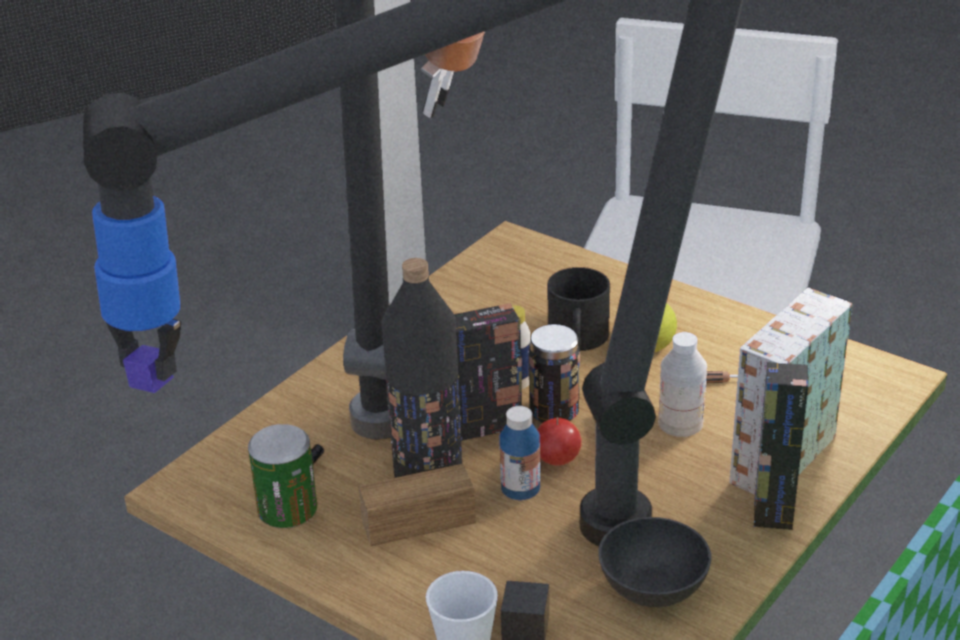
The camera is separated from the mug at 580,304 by 2.1 meters.
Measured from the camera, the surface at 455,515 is 1.8 meters away.
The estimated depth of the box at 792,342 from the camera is 1.8 meters.
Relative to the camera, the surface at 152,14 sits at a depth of 4.6 meters.
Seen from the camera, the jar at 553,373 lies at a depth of 2.0 meters.
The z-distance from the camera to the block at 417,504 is 1.8 meters.
